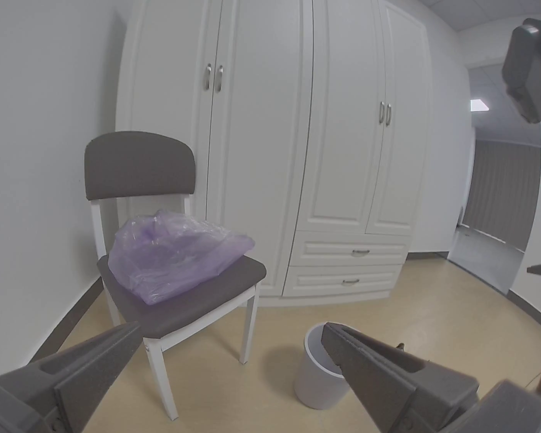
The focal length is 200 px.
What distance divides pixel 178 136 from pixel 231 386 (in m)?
0.945

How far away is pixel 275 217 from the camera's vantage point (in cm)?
87.4

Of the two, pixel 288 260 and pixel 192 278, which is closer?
pixel 192 278

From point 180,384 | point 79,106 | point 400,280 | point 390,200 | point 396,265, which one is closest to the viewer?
point 180,384

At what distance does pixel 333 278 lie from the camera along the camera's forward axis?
105.0cm

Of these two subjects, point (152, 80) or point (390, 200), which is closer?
point (152, 80)

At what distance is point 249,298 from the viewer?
21.44 inches

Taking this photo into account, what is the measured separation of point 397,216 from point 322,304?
648 millimetres

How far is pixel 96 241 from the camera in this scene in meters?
0.439

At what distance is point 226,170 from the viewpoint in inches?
30.41

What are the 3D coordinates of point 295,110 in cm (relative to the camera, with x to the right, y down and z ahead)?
(11.5, -43.1, 77.7)

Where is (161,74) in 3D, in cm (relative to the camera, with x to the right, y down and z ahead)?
(-39.6, -56.8, 60.7)

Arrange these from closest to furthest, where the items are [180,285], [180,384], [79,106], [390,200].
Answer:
[180,285] → [180,384] → [79,106] → [390,200]

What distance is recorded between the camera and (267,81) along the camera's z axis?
71.9cm

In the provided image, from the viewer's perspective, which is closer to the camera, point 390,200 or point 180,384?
point 180,384

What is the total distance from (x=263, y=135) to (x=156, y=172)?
43.5 centimetres

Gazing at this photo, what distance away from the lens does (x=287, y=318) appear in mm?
953

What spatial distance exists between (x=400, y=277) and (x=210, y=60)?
77.82 inches

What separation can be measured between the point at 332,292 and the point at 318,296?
0.085m

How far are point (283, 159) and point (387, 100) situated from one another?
626 mm

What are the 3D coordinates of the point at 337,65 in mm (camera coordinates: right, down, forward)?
(320, -658, 763)

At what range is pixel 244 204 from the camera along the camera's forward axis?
0.827m

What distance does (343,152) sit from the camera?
87.3 cm
